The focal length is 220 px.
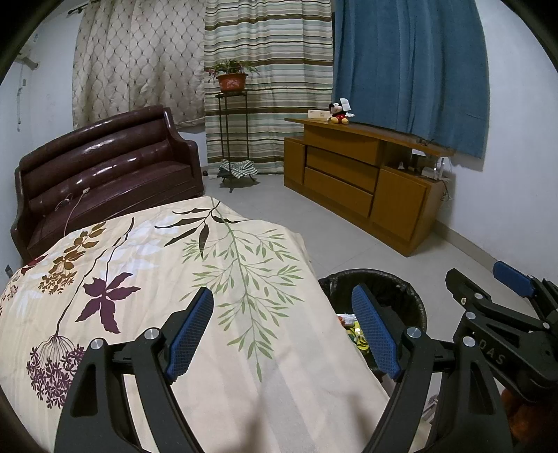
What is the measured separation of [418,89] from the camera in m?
1.091

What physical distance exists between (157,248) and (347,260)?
3.499 feet

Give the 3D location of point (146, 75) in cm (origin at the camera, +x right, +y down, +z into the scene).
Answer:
(-142.2, -167.1, 143.2)

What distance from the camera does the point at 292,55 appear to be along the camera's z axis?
1574 millimetres

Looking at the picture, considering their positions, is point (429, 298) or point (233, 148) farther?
point (233, 148)

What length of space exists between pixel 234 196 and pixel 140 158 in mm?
1046

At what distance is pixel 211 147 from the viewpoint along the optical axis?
86.02 inches

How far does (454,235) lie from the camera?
4.173ft

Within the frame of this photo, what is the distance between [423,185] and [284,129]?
5.214 ft

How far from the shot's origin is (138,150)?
1.670 m

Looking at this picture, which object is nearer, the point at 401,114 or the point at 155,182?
the point at 401,114

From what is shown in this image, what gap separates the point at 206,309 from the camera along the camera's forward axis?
101 mm

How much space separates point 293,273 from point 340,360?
139mm

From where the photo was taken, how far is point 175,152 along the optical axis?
1803 millimetres

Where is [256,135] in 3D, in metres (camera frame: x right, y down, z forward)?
(-0.272, -1.045, 2.086)

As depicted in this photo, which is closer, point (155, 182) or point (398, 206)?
point (398, 206)

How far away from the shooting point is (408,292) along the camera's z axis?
15.24 inches

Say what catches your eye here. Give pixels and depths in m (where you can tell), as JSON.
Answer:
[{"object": "flowered cloth", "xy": [195, 265], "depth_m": 0.311}, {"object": "plant stand", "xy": [225, 133]}, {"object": "tablecloth", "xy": [216, 279], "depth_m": 0.292}, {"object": "sofa", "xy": [104, 174], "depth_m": 1.392}, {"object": "cabinet", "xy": [359, 181], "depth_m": 1.323}]
